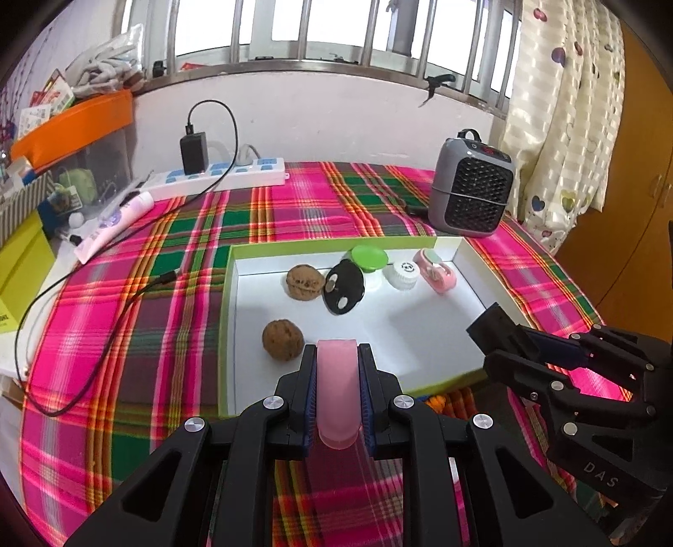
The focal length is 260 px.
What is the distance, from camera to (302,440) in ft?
0.22

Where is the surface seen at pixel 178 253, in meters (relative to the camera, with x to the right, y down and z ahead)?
(-0.175, -0.036, 0.248)

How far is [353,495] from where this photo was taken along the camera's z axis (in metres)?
0.12

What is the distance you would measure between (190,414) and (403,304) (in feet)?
0.64

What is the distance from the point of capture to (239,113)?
16.63 inches

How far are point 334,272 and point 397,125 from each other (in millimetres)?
486

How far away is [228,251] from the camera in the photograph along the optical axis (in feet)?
0.84

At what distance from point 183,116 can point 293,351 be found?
0.54 metres

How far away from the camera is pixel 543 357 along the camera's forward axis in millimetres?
118

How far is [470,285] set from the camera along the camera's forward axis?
254 millimetres

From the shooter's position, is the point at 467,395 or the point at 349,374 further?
the point at 467,395

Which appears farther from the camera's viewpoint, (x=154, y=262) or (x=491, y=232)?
(x=491, y=232)

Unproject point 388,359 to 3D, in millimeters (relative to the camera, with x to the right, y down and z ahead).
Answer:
(39, 55, 186)

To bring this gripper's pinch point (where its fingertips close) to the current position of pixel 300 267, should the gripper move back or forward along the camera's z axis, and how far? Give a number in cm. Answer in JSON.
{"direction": "forward", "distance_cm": 7.8}

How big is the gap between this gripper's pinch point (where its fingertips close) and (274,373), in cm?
6.2

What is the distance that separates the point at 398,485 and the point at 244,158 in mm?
461

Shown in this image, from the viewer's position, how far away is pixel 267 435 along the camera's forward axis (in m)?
0.07

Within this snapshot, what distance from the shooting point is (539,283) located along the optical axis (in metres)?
0.28

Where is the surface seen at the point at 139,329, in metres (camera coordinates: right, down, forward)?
(-0.171, 0.038, 0.175)

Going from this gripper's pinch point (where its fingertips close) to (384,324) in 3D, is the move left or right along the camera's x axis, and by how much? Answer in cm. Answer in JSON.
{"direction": "right", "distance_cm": 4.0}

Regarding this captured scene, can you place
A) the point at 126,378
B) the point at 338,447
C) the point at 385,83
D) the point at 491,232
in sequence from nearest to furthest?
the point at 338,447, the point at 126,378, the point at 491,232, the point at 385,83

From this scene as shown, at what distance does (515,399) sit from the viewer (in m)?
0.16

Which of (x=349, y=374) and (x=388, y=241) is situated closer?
(x=349, y=374)

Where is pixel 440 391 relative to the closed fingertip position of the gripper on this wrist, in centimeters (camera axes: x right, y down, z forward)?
(6.8, 3.5, 1.9)

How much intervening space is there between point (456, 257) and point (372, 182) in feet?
0.76

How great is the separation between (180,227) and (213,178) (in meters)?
0.11

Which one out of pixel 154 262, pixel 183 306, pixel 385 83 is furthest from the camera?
pixel 385 83
